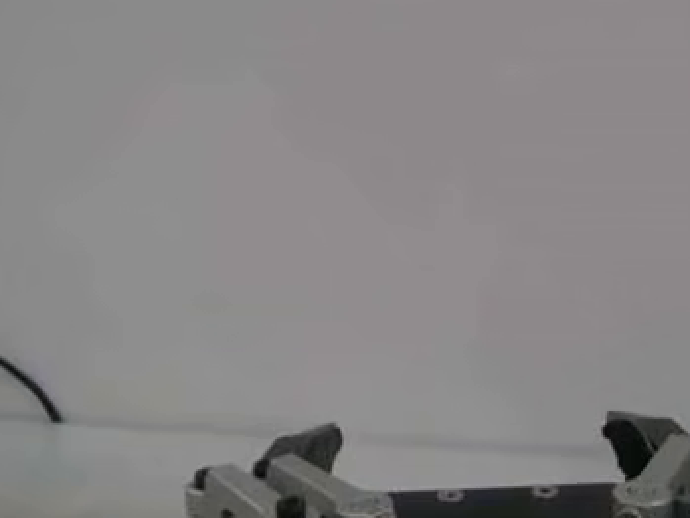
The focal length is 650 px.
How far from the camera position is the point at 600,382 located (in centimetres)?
50.9

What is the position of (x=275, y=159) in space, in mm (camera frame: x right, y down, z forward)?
(-55, -83, 560)

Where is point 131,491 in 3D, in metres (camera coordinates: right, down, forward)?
(-0.159, 0.176, 0.512)

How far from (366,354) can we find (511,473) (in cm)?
15.6

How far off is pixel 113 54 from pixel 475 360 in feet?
1.316

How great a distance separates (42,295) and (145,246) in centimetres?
12.1

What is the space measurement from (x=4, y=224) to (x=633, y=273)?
561 millimetres

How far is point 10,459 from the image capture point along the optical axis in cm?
58.3

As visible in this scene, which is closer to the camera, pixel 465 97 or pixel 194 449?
pixel 465 97

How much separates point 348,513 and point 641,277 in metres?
0.414

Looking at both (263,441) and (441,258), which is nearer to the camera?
(441,258)

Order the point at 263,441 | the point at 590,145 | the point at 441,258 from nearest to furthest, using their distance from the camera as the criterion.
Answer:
the point at 590,145, the point at 441,258, the point at 263,441

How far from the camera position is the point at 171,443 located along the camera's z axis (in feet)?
1.971

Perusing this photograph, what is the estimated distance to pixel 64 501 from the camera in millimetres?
502

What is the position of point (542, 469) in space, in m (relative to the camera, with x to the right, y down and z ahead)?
(0.159, 0.170, 0.503)

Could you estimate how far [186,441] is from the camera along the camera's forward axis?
59.8cm

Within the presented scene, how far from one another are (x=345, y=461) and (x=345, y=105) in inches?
11.45

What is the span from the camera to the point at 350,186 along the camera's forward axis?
54.4cm

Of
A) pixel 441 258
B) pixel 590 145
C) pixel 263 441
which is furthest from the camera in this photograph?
pixel 263 441

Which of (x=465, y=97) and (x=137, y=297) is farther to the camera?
(x=137, y=297)

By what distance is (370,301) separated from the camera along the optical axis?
55.6 centimetres

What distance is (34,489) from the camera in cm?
52.4

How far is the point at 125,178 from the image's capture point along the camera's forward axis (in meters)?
0.605
